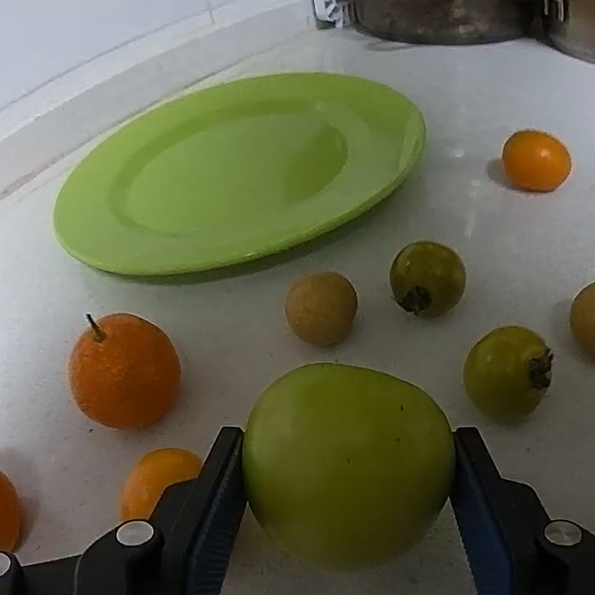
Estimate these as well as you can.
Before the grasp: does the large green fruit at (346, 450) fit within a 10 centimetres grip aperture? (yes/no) Yes
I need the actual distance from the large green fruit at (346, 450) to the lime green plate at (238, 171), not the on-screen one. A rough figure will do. 22 centimetres or so.
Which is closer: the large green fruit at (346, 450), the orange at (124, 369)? the large green fruit
